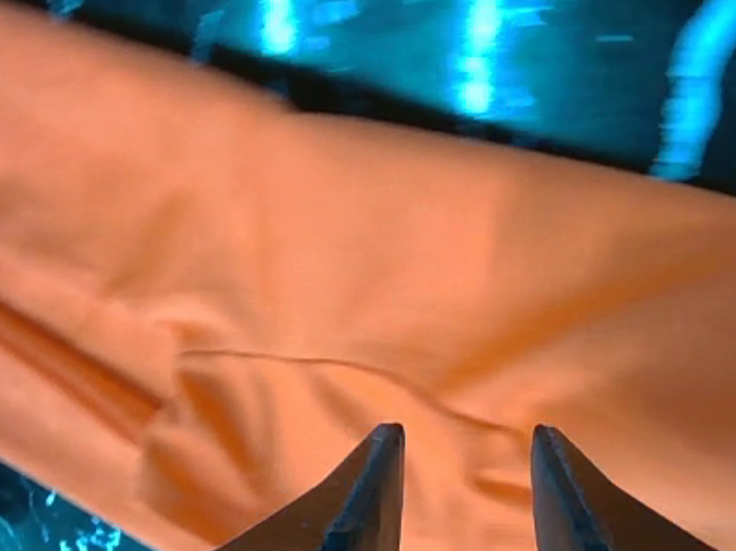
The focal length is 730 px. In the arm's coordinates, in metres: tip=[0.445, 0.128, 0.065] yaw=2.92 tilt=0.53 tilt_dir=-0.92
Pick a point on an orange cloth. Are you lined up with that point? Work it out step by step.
Orange cloth: pixel (163, 283)
Spot straight below the gripper: (530, 351)
Offset right in the image ≈ -0.132 m
Offset up in the image ≈ -0.010 m (as if seen from straight overhead; perspective puts the point's pixel above the landing spot)
Image right, in the arm's axes = (cos(yaw), sin(yaw)) = (cos(2.92), sin(2.92)) = (-0.976, 0.220)
Image up, in the arm's axes = (-sin(yaw), cos(yaw)) = (-0.220, -0.976)
Move = offset right × image right + offset up × image up = -0.132 × (-0.976, 0.220) + (-0.010) × (-0.220, -0.976) = (0.131, -0.019) m
New position = tip + move = (0.445, 0.128) + (0.131, -0.019) = (0.576, 0.109) m
Distance to move = √(0.131² + (-0.019)²) = 0.132 m
Lined up (within 0.02 m)? 0.132 ≥ 0.02, so no
